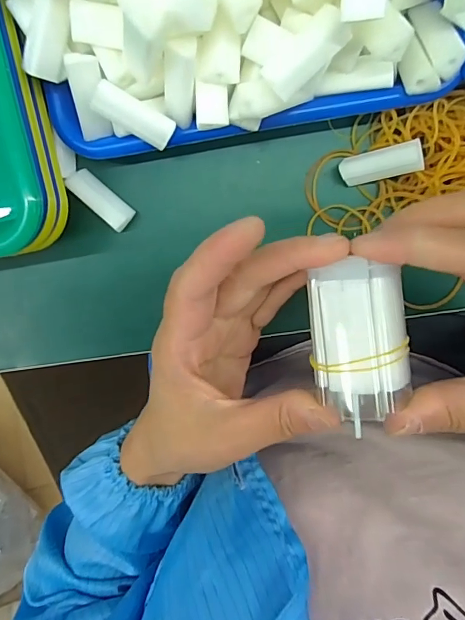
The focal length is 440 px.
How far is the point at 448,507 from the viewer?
230 mm

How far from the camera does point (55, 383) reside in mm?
623

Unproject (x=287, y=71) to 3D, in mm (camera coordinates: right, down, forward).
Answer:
(27, -118, 209)

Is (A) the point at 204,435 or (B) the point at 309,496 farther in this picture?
(B) the point at 309,496

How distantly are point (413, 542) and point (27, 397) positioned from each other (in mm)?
515

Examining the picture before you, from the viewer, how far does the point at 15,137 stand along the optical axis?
0.228m

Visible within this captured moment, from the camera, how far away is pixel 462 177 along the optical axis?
0.256 meters

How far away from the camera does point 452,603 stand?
19.8 cm

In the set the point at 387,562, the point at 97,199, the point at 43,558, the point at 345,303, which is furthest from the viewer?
the point at 43,558

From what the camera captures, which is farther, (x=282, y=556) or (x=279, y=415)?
(x=282, y=556)

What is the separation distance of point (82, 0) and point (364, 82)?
0.512 feet

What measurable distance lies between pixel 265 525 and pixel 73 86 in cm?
25.4

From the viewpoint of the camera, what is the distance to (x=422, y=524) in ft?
0.736

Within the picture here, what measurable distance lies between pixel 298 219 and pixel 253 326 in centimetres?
9.4

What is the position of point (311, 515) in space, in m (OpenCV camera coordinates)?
(0.042, 0.108, 0.240)

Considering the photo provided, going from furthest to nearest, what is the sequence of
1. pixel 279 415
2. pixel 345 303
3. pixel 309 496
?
pixel 309 496 > pixel 279 415 > pixel 345 303

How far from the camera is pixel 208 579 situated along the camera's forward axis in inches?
8.27

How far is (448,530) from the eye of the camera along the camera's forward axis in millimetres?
220

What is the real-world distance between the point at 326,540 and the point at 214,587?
6.1 centimetres

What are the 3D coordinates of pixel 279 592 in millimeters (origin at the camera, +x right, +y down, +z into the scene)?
(21, 128, 208)

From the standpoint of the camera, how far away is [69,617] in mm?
291

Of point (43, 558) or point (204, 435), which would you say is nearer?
point (204, 435)

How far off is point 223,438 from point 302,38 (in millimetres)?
194
